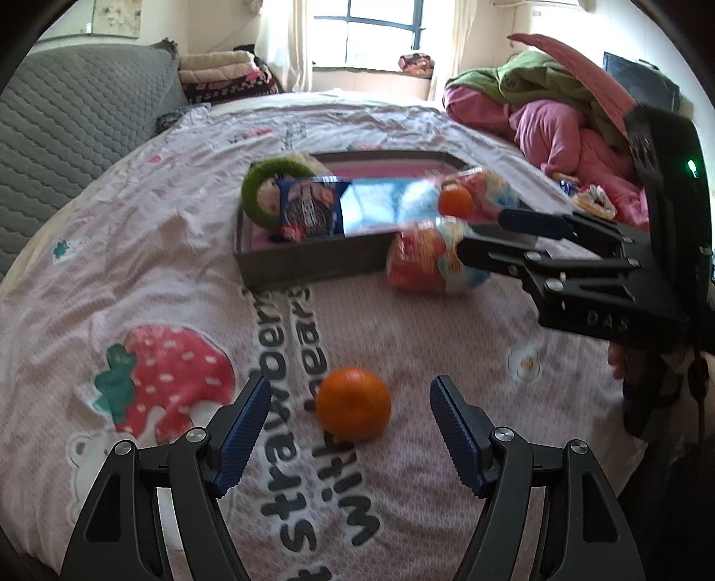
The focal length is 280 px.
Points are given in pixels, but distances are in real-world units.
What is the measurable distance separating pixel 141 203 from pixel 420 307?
1.239ft

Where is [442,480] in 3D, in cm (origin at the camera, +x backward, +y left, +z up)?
(-11.4, -4.5, -8.7)

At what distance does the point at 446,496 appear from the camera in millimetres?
108

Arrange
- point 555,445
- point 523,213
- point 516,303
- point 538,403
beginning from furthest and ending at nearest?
point 516,303 → point 523,213 → point 538,403 → point 555,445

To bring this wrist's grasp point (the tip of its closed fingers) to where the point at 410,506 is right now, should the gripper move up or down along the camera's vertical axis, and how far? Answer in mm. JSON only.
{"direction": "down", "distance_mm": 62}

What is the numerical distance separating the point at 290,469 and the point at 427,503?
0.07 meters

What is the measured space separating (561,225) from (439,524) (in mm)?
201

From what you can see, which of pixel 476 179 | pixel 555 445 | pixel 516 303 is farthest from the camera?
pixel 476 179

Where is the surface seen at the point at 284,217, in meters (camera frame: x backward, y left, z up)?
(-0.208, 0.055, 0.071)

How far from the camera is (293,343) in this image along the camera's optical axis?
0.17 metres

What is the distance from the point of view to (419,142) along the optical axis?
0.51 metres

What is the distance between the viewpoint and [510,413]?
138mm

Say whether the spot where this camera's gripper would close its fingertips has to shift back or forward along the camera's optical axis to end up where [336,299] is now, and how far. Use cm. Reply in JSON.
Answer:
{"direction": "forward", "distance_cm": 6.0}

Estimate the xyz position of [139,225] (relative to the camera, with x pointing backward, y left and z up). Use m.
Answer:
(-0.249, 0.258, 0.098)

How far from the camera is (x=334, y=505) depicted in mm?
105

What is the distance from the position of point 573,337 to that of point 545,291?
0.14 meters

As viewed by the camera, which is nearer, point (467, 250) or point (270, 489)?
point (270, 489)

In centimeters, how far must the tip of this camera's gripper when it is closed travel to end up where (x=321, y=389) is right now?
1.7

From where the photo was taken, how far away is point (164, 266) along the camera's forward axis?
8.89 inches

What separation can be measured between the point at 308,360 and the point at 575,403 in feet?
0.61

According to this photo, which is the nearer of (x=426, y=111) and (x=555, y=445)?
(x=555, y=445)

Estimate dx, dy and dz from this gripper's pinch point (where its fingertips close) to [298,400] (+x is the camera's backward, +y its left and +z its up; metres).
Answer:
(-0.012, 0.030, -0.016)

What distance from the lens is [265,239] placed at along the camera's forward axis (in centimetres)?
23.1

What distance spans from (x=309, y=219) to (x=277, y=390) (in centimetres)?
13.4

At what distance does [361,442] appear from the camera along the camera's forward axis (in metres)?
0.13

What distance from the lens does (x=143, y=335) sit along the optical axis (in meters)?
0.15
